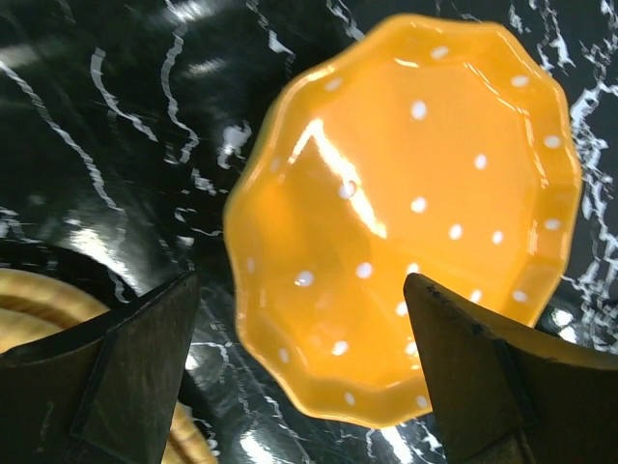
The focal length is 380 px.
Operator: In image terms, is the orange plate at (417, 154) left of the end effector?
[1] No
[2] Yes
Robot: [1]
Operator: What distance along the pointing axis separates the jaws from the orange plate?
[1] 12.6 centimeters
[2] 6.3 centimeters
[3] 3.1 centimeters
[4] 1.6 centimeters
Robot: [2]
